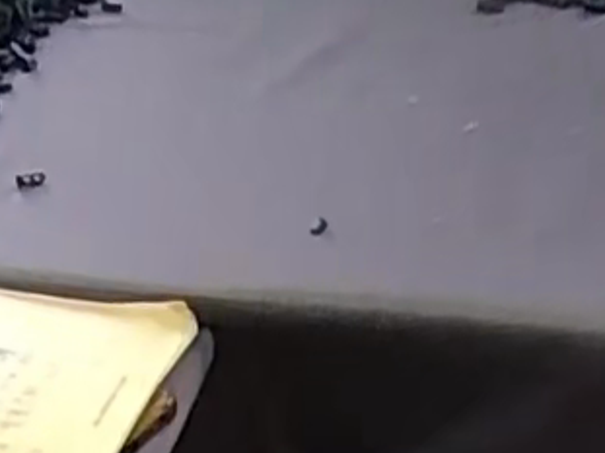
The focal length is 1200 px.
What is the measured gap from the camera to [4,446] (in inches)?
19.67

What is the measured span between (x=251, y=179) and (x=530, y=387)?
0.23 metres

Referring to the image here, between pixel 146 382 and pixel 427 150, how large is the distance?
257 millimetres

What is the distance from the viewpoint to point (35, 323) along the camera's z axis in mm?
579

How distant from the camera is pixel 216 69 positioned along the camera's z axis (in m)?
0.87

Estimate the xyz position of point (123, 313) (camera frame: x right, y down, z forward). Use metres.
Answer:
(-0.089, 0.043, 0.588)

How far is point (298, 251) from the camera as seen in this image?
0.72 m

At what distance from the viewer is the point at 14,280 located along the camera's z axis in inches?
24.11

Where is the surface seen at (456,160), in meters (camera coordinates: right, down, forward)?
(0.090, -0.039, 0.720)

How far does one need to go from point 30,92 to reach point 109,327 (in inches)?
11.53

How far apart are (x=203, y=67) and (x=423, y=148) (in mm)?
219

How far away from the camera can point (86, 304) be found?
1.962ft

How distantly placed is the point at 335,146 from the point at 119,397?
253 millimetres

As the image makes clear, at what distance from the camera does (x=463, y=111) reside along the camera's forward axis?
2.408 ft

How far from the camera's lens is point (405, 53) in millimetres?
808

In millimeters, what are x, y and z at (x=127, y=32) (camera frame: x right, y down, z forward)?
(-134, -148, 910)

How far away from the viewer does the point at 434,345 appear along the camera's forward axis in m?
0.55
